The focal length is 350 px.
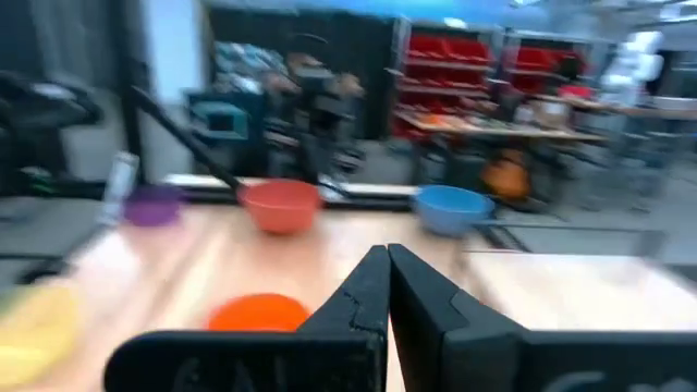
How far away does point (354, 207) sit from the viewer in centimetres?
79.1

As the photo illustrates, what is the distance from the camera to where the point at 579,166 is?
335.9 cm

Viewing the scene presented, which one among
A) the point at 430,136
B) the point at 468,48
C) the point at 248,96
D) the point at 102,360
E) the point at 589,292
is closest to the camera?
the point at 589,292

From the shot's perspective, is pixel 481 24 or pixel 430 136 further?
pixel 481 24

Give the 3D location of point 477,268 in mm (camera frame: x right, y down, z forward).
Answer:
(116, 63, 318)

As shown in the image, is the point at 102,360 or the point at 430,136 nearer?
the point at 102,360

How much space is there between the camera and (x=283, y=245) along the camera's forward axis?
62.4 centimetres

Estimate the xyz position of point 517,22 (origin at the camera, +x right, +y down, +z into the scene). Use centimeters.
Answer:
(170.1, -178.1, 353.3)

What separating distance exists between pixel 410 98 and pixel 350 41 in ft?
2.682

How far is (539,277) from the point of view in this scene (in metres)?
0.308

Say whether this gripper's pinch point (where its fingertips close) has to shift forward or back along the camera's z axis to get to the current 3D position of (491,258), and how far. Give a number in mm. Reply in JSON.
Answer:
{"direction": "forward", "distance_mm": 225}

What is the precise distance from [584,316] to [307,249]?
43.1cm

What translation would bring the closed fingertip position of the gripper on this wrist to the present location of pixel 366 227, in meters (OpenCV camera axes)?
(0.023, 0.040, 0.610)

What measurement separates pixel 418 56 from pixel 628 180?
2.428 metres

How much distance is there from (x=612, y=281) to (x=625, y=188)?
4.071 metres

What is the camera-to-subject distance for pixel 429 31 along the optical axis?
11.175 feet

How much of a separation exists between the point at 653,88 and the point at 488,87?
137.8 centimetres

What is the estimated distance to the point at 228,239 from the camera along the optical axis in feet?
2.076

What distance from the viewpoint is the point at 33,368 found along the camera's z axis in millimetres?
352

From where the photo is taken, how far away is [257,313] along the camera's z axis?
417mm

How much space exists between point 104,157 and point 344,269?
26.39 inches

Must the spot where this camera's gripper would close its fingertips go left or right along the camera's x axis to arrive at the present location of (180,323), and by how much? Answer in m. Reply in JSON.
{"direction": "left", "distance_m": 0.218}

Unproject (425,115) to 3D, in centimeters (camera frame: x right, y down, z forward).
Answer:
(69.9, -76.1, 325.7)

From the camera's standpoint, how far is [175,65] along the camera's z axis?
3.065 m

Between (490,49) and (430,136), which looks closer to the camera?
(430,136)

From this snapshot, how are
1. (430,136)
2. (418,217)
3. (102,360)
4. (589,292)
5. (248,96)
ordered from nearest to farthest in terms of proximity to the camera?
(589,292)
(102,360)
(418,217)
(248,96)
(430,136)

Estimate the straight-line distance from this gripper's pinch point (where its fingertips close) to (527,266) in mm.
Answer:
269
